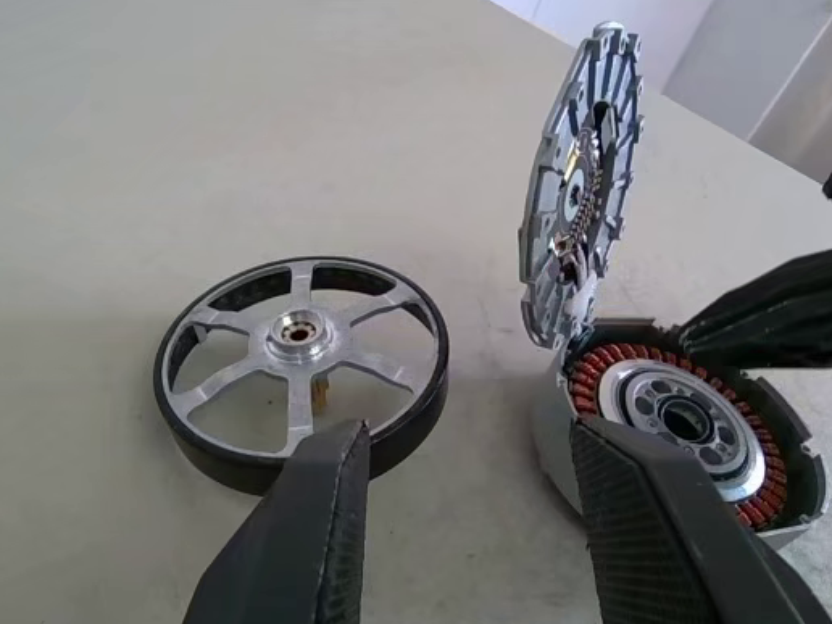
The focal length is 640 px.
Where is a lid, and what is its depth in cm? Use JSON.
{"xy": [581, 178], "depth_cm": 14.6}
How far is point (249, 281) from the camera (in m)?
0.164
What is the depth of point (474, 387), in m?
0.182
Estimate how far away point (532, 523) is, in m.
0.155
